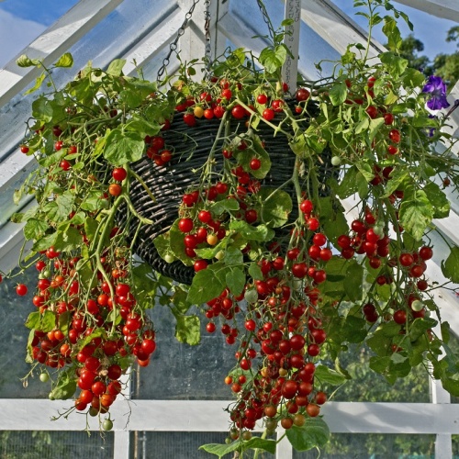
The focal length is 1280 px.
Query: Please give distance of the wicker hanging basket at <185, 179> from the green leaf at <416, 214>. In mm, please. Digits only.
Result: 352
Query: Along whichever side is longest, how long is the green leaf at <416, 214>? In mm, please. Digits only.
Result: 63
